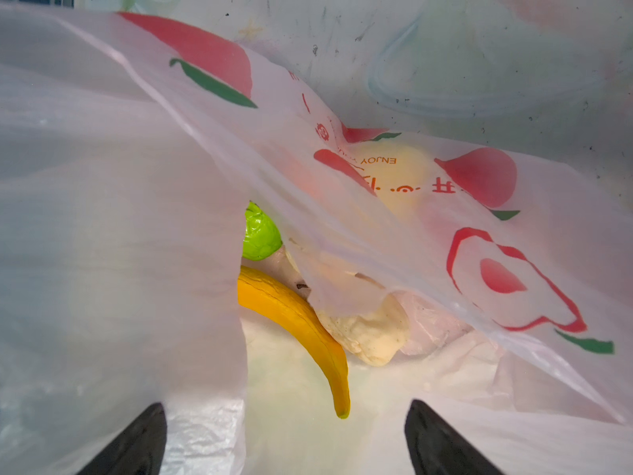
Query: What is the depth value of pixel (x=353, y=50)?
Result: It's 27.4 centimetres away.
Query: Depth estimate for pixel (x=364, y=25), please.
Result: 27.4 centimetres.
Query: Tell me the distance from the viewpoint to pixel (x=485, y=425).
Result: It's roughly 30.2 centimetres from the lens.
Query: I'm wondering how far pixel (x=419, y=90) is from pixel (x=435, y=113).
Result: Looks like 2.6 centimetres.
Query: What's the camera's distance to pixel (x=435, y=113)?
Result: That's 28.3 centimetres.
Query: In three-dimensional space, how far apart are pixel (x=558, y=105) and pixel (x=485, y=425)?
Result: About 31.1 centimetres apart.
